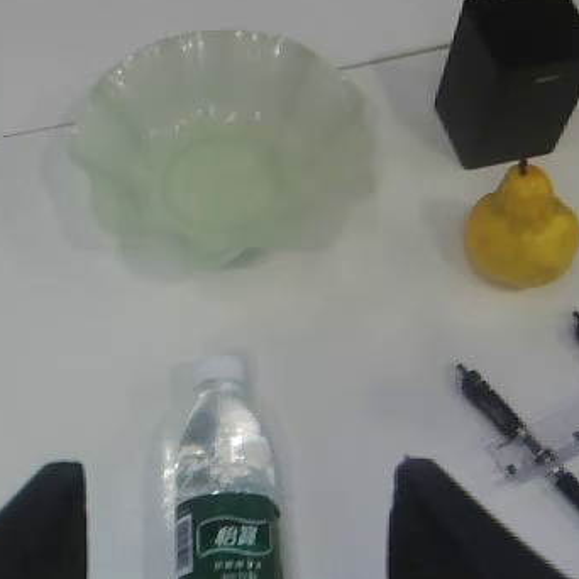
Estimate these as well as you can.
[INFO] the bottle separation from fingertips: 34.3 centimetres
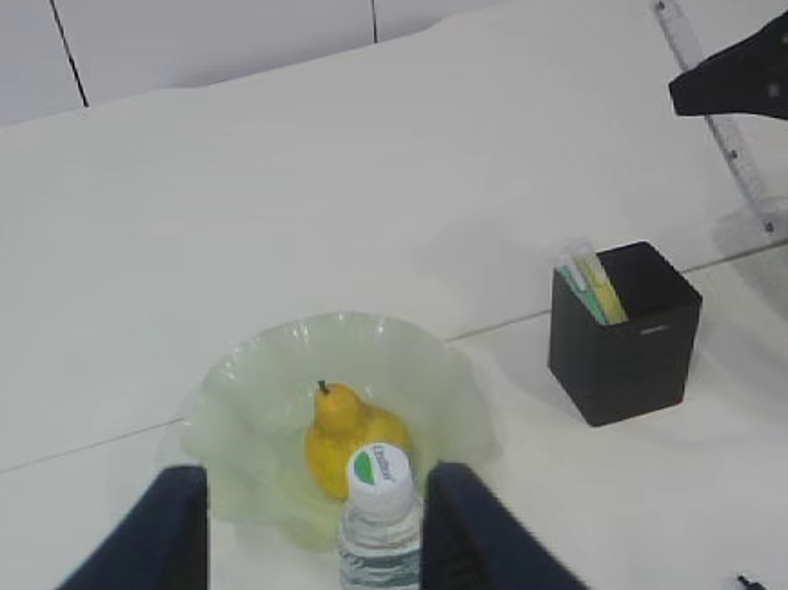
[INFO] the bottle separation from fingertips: 32.4 centimetres
